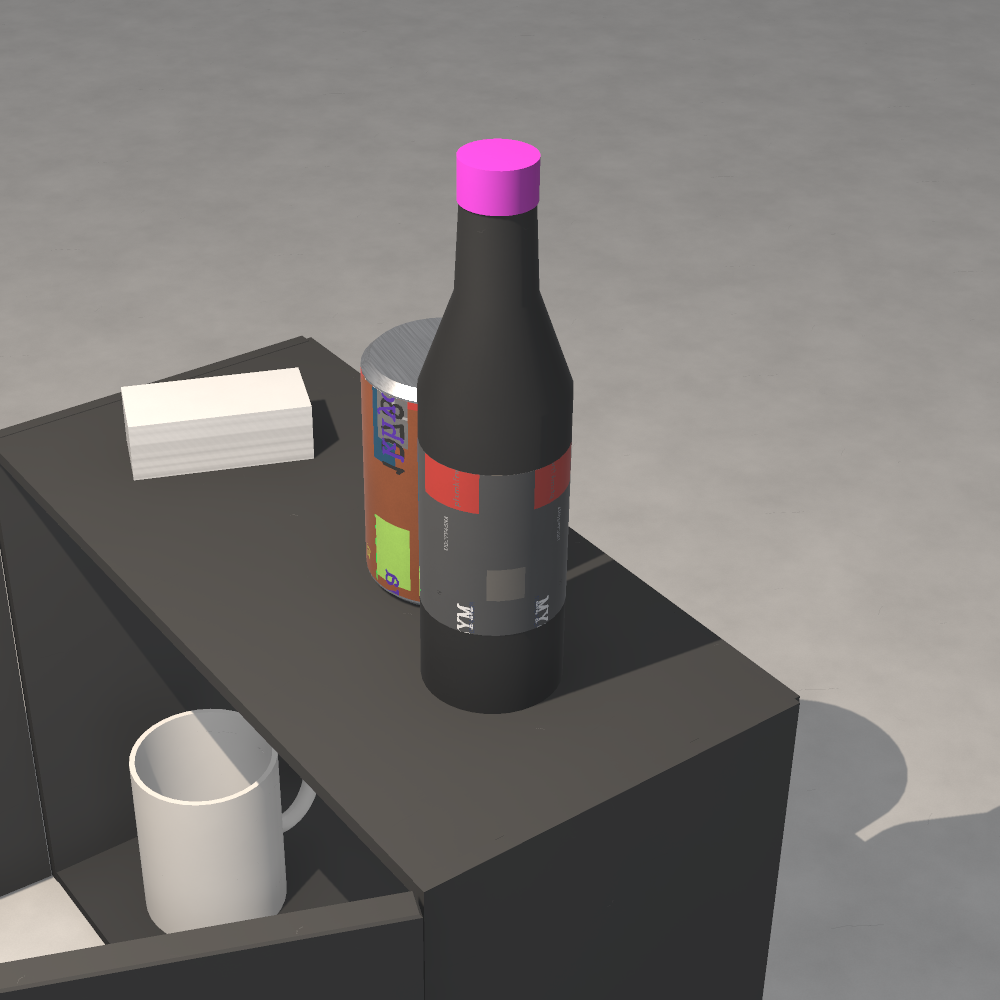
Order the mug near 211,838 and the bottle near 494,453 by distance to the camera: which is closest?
The bottle.
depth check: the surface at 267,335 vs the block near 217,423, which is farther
That would be the surface at 267,335.
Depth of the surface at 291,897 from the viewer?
That's 108.8cm.
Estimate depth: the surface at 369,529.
Somewhere near 82.9cm.
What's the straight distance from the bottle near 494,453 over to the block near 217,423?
24.9cm
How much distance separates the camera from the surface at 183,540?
The camera is 87.1cm from the surface at 183,540.
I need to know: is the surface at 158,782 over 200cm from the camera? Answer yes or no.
No.
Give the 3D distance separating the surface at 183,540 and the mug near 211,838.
approx 21.8cm
